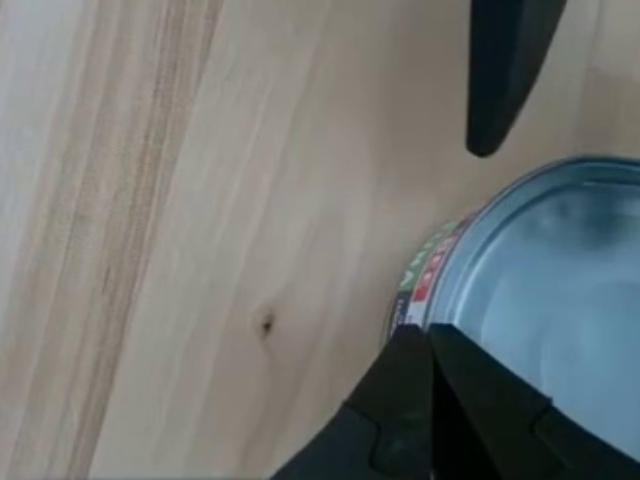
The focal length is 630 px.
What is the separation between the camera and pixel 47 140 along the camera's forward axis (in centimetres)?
14.4

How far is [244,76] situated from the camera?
15.1 centimetres

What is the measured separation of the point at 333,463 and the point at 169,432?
0.276 ft

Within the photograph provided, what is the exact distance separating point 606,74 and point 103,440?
15.0cm

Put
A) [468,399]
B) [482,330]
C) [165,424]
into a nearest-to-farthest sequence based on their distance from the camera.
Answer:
[468,399]
[482,330]
[165,424]

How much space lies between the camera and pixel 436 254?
4.81 inches

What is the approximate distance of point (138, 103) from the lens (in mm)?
148

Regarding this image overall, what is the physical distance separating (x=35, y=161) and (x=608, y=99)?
0.457 feet

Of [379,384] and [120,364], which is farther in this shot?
[120,364]

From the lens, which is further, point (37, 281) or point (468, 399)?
point (37, 281)

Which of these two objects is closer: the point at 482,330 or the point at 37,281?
the point at 482,330

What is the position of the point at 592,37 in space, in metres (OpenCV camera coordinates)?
(0.072, -0.053, 0.163)

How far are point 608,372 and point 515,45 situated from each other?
0.063 metres

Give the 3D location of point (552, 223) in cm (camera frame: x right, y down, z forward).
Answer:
(4.5, -0.3, 11.8)

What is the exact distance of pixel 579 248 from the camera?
0.388 feet

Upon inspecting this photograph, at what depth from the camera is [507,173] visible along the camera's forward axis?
153 mm

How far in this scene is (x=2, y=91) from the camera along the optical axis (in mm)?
145

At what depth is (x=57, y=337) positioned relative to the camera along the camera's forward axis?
0.138 metres

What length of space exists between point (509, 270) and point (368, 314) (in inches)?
1.54

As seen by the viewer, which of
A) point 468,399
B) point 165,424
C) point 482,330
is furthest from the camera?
point 165,424

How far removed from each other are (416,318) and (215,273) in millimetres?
50

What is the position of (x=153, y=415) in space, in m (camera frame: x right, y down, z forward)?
(-0.035, 0.038, 0.137)

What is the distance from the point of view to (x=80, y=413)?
0.136 meters
